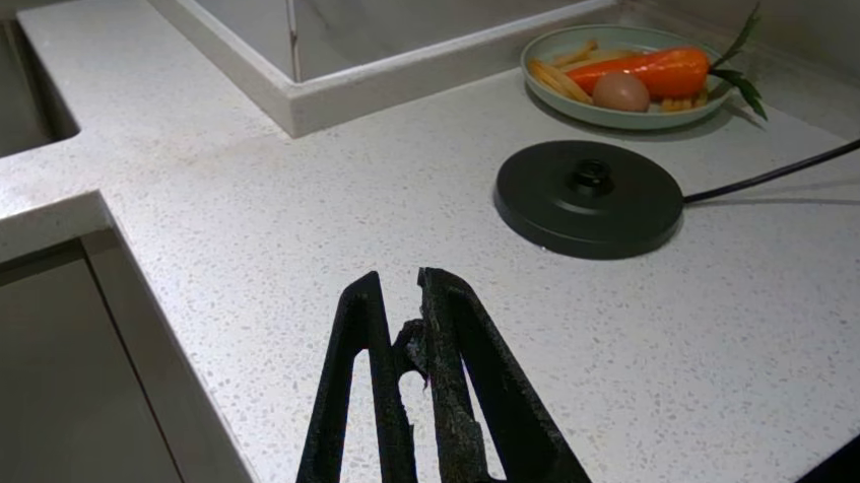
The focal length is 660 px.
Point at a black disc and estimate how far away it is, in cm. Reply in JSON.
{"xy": [589, 199], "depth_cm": 50.3}
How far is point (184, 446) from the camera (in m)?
0.857
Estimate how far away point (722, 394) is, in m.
0.391
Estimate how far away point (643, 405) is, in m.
0.386
